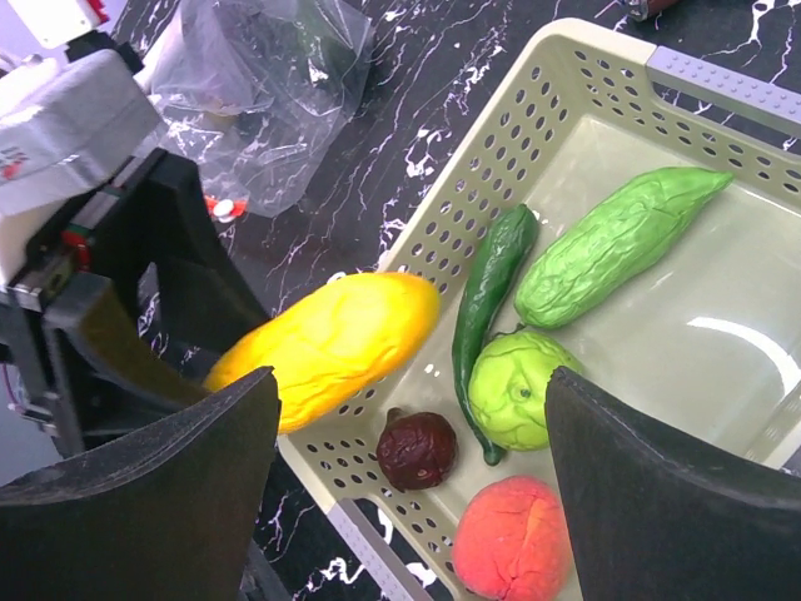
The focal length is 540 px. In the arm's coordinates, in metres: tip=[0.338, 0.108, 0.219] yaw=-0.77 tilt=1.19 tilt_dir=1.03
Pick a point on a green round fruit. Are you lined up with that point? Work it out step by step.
Green round fruit: at (517, 362)
Going straight down, the gripper lands at: (584, 413)
Offset right in the image ≈ -0.018 m
Offset up in the image ≈ 0.024 m
Image right, in the arm's axes = (cos(yaw), sin(yaw)) = (cos(-0.77), sin(-0.77)) = (0.718, -0.696)
Image up, in the arm's axes = (-sin(yaw), cos(yaw)) = (0.696, 0.718)
Move = offset right × image right + offset up × image up = -0.018 × (0.718, -0.696) + 0.024 × (0.696, 0.718) = (0.004, 0.030) m
New position = tip + move = (0.338, 0.108) + (0.004, 0.030) = (0.342, 0.138) m
Distance to move = √(0.004² + 0.030²) = 0.030 m
Lined up (within 0.02 m)? 0.030 ≥ 0.02, so no
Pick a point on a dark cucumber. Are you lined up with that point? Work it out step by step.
Dark cucumber: at (507, 244)
Going straight down, the gripper lands at: (584, 413)
Offset right in the image ≈ -0.031 m
Offset up in the image ≈ 0.102 m
Image right, in the arm's axes = (cos(yaw), sin(yaw)) = (cos(-0.77), sin(-0.77)) = (0.718, -0.696)
Image up, in the arm's axes = (-sin(yaw), cos(yaw)) = (0.696, 0.718)
Move = offset right × image right + offset up × image up = -0.031 × (0.718, -0.696) + 0.102 × (0.696, 0.718) = (0.049, 0.095) m
New position = tip + move = (0.338, 0.108) + (0.049, 0.095) = (0.387, 0.203) m
Distance to move = √(0.049² + 0.095²) = 0.107 m
Lined up (within 0.02 m)? 0.107 ≥ 0.02, so no
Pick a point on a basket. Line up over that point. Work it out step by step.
Basket: at (735, 338)
Going straight down, the gripper lands at: (584, 413)
Offset right in the image ≈ 0.084 m
Offset up in the image ≈ 0.035 m
Image right, in the arm's axes = (cos(yaw), sin(yaw)) = (cos(-0.77), sin(-0.77)) = (0.718, -0.696)
Image up, in the arm's axes = (-sin(yaw), cos(yaw)) = (0.696, 0.718)
Move = offset right × image right + offset up × image up = 0.084 × (0.718, -0.696) + 0.035 × (0.696, 0.718) = (0.085, -0.033) m
New position = tip + move = (0.338, 0.108) + (0.085, -0.033) = (0.423, 0.075) m
Distance to move = √(0.085² + (-0.033)²) = 0.091 m
Lined up to begin with (within 0.02 m)? 0.091 ≥ 0.02, so no
